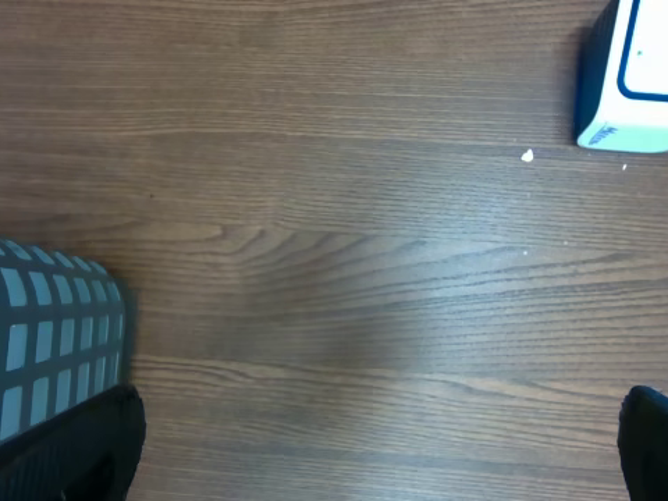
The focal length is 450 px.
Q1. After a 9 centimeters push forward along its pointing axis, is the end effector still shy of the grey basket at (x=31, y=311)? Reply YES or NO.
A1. YES

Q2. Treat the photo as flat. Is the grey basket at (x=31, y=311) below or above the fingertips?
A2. above

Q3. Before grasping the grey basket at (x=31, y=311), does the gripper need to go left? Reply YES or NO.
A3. YES

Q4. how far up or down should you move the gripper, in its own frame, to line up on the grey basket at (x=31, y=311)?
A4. down by 7.1 centimeters

